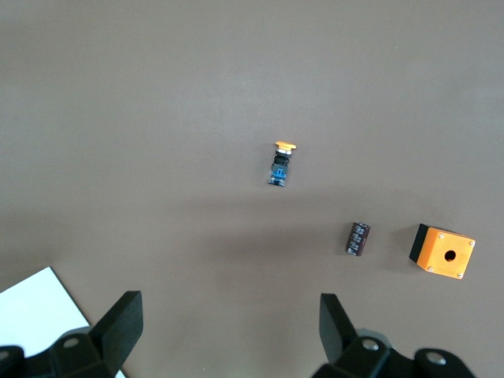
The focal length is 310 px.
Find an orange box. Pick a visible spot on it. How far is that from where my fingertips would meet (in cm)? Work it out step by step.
Where the fingertips would meet: pixel (233, 301), depth ≈ 16.4 cm
Orange box: pixel (442, 251), depth ≈ 55.3 cm
Ahead = object depth − fingertip depth = 55.3 − 16.4 = 38.9 cm
Right of the fingertips ≈ 35.5 cm
Down from the fingertips ≈ 5.3 cm
Total distance = √(ahead² + right² + down²) = √(38.9² + 35.5² + 5.3²) = 52.9 cm
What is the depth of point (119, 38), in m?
0.560
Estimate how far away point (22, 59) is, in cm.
56.8
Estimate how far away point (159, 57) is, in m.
0.565
